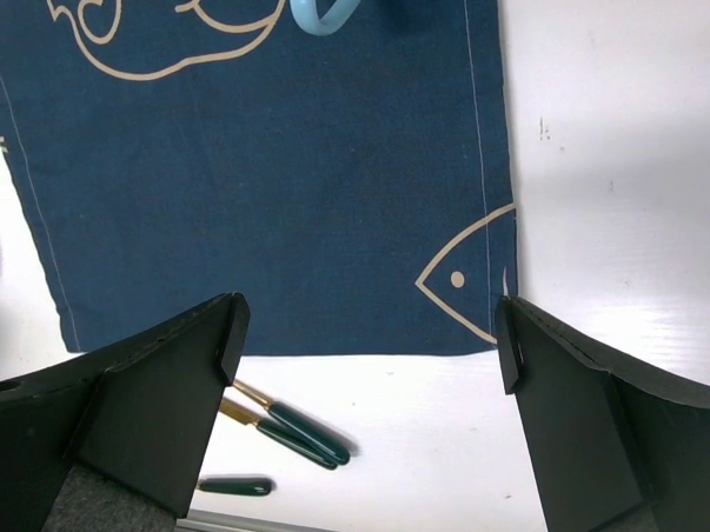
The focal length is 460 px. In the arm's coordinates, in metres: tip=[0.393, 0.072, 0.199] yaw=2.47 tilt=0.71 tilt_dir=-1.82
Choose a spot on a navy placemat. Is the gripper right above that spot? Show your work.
Navy placemat: pixel (200, 150)
Going straight down, the gripper lands at: (467, 218)
Error right in the image ≈ -0.214 m
Error up in the image ≈ 0.044 m
Image right, in the arm's axes = (cos(yaw), sin(yaw)) = (cos(2.47), sin(2.47)) = (-0.783, 0.622)
Image up, in the arm's axes = (-sin(yaw), cos(yaw)) = (-0.622, -0.783)
Move = error right × image right + error up × image up = -0.214 × (-0.783, 0.622) + 0.044 × (-0.622, -0.783) = (0.140, -0.168) m
Target = tip + move = (0.393, 0.072) + (0.140, -0.168) = (0.533, -0.096) m
Distance to move = √(0.140² + (-0.168)²) = 0.219 m
Lined up (within 0.02 m)? 0.219 ≥ 0.02, so no
